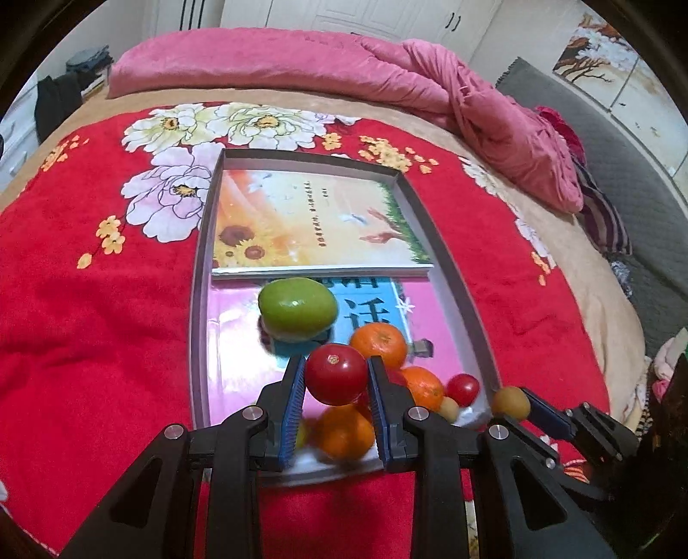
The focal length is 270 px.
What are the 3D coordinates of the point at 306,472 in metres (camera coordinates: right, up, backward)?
(-0.019, -0.105, -0.130)

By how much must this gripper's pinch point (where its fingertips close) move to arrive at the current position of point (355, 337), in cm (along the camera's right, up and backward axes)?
(1.1, 0.6, -4.6)

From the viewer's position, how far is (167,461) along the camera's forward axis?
5.2cm

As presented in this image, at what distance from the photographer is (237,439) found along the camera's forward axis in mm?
65

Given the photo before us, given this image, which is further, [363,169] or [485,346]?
[363,169]

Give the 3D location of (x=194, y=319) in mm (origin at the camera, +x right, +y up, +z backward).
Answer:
(-91, -16, -149)

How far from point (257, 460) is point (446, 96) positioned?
2.829 ft

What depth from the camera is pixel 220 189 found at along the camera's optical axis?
0.23 meters

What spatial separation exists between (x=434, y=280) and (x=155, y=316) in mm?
257

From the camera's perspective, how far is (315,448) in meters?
0.15

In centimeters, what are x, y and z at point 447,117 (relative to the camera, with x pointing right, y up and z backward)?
(32.2, 52.4, -60.9)

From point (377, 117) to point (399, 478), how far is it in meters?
0.63

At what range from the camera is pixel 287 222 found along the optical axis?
0.24 m

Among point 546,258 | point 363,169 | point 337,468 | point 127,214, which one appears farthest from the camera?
point 546,258

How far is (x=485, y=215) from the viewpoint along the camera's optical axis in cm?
36.0

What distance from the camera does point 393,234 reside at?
0.27 metres

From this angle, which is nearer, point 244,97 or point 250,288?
point 250,288

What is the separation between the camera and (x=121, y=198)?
192 mm

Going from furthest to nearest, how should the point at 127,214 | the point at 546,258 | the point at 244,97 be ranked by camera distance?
the point at 244,97 → the point at 546,258 → the point at 127,214

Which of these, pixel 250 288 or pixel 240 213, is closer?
pixel 250 288

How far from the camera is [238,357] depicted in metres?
0.17

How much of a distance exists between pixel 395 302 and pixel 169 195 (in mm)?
249

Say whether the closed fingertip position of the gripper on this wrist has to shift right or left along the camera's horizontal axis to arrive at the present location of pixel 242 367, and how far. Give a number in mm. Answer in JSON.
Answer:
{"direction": "left", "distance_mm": 65}

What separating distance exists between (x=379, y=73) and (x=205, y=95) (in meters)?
0.42

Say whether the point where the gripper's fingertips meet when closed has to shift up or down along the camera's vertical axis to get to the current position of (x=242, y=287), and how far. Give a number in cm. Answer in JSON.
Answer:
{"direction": "up", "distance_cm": 4.1}

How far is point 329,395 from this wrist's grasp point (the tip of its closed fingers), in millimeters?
24

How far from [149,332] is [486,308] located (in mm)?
324
